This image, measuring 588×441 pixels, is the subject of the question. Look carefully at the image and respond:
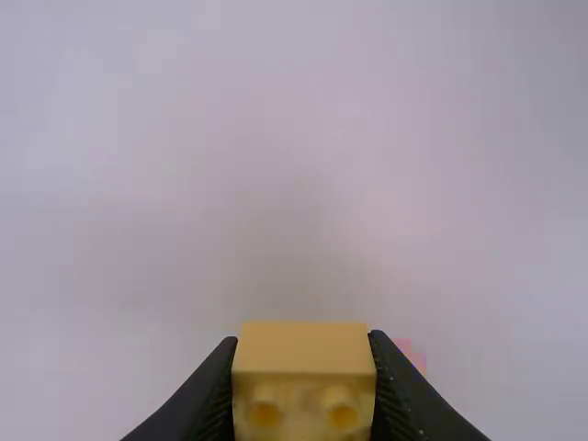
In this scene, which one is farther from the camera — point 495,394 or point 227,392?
point 495,394

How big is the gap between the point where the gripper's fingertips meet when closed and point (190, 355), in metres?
0.111

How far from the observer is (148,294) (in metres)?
0.182

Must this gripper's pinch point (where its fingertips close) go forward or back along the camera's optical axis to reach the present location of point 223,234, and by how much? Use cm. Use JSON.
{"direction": "forward", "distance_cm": 8.5}

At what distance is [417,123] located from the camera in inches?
6.87

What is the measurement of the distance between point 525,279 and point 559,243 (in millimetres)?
24

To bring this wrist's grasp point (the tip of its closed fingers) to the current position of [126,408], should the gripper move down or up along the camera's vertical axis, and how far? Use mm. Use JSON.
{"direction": "down", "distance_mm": 62}

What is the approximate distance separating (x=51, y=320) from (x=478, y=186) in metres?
0.227

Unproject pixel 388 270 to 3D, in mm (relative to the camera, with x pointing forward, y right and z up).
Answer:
(179, 43, -23)

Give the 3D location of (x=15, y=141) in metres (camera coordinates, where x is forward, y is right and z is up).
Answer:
(0.179, -0.144, 0.042)

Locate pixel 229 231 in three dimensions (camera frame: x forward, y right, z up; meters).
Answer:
(0.180, -0.036, -0.004)

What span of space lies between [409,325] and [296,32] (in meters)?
0.155

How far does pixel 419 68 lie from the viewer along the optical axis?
173 millimetres

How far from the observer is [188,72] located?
0.175m

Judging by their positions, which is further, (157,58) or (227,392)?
(157,58)

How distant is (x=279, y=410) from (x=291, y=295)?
102mm

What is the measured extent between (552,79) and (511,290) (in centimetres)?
10.5

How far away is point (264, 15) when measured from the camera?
17.2 cm

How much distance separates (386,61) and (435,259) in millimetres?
100

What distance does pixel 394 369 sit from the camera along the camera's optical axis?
0.071 metres

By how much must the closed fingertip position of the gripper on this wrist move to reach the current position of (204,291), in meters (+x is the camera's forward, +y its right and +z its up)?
(0.087, -0.050, 0.000)

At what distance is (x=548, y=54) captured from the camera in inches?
6.73

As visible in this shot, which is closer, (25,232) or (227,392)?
(227,392)

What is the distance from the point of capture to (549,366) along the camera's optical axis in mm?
181

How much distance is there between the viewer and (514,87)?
0.565ft
